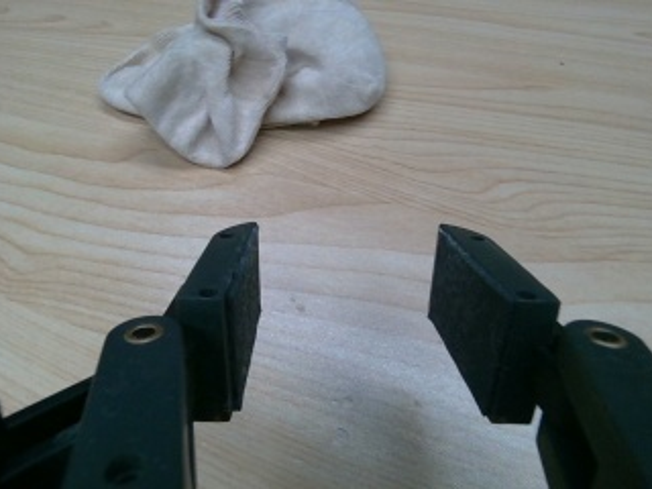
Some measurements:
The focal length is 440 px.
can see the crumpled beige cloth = yes
